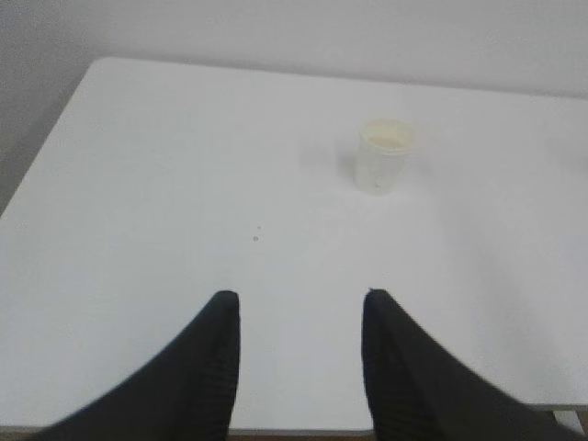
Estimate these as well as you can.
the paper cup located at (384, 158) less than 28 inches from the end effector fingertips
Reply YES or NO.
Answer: YES
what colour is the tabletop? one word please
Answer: white
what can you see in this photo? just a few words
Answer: a cup, a table and two gripper fingers
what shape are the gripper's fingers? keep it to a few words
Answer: wide at the base, narrowing to blunt tips
